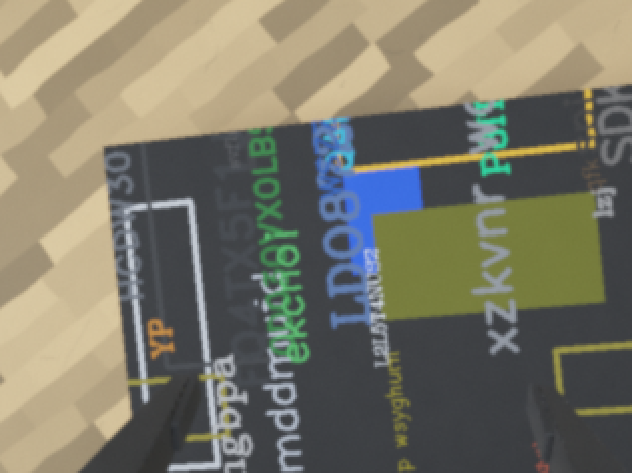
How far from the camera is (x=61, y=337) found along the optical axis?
24.4 cm

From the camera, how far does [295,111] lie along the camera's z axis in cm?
22.4

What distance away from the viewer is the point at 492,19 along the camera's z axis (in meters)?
0.209

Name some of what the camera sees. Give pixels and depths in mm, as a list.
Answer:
- book (436, 311): 201 mm

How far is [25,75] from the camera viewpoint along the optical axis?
9.56 inches

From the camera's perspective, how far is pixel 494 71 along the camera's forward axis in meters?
0.210

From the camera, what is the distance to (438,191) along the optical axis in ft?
0.654

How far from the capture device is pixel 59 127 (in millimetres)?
241
